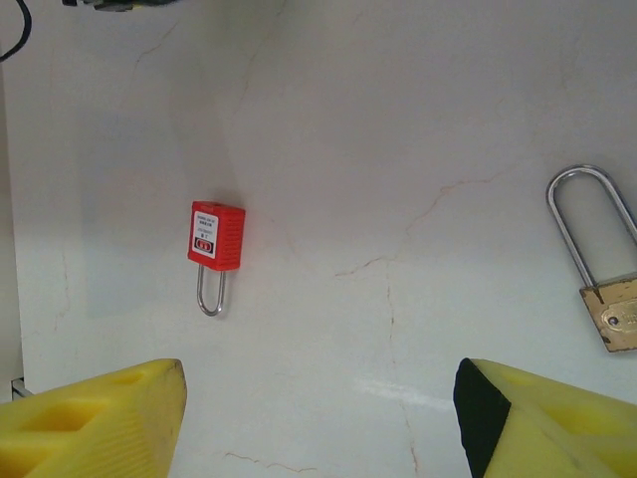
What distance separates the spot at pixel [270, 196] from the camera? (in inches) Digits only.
10.6
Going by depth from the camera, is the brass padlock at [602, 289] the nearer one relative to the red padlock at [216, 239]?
Yes.
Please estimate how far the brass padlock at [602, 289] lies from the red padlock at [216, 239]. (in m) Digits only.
0.222
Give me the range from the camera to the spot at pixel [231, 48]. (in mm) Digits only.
286
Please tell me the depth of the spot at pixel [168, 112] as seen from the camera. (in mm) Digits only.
338
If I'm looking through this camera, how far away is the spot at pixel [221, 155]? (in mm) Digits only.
298
